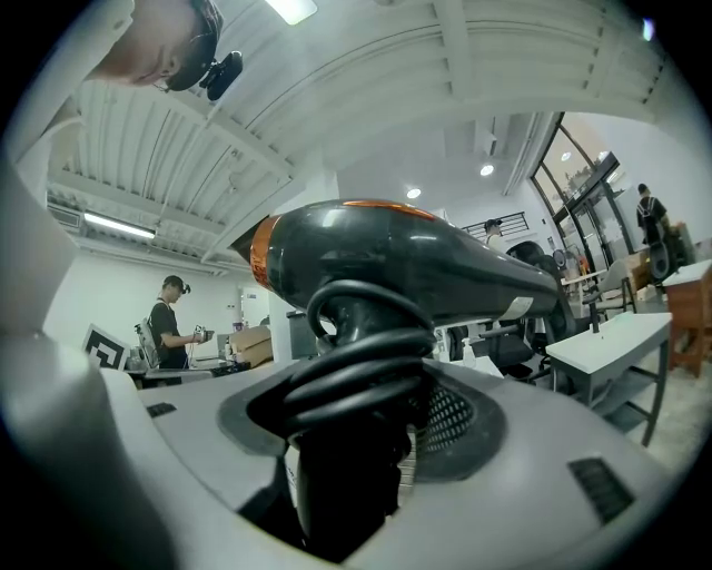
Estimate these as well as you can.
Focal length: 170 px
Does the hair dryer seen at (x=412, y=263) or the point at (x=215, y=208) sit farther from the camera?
The point at (x=215, y=208).
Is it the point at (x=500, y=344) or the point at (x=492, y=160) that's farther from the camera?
The point at (x=492, y=160).
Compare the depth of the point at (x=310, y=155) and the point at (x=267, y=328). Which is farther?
The point at (x=267, y=328).
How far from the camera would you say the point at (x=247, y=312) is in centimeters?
Approx. 404 cm.
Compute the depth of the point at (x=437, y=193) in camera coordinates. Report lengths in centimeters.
Approx. 620 cm.
